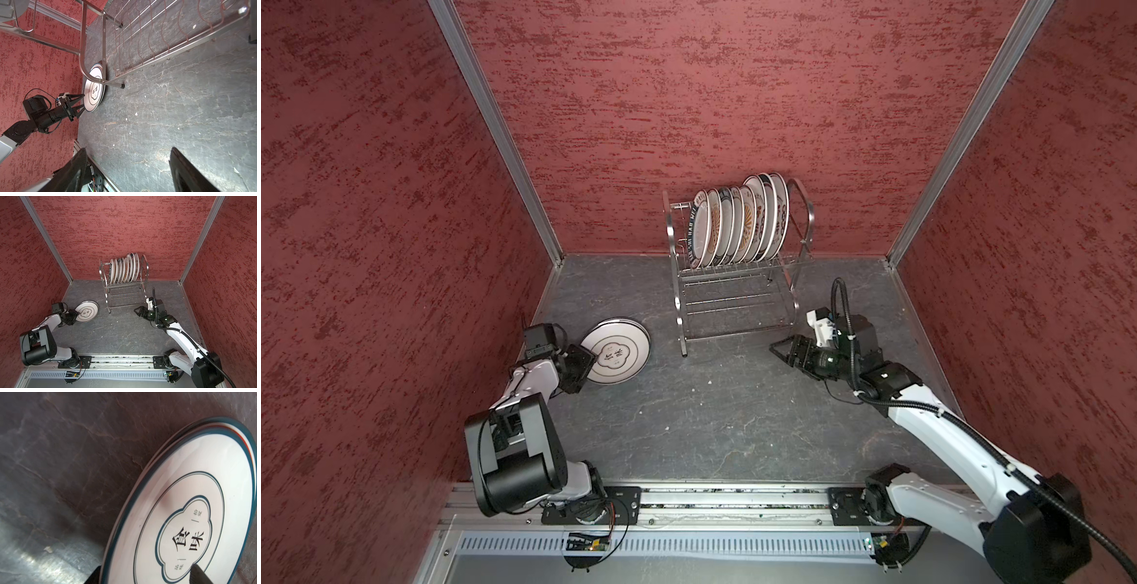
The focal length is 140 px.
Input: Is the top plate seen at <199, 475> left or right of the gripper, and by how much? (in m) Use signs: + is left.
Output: -0.046
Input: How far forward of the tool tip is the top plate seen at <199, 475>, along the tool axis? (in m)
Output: 0.057
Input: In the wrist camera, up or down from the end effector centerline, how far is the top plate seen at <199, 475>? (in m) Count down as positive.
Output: -0.042
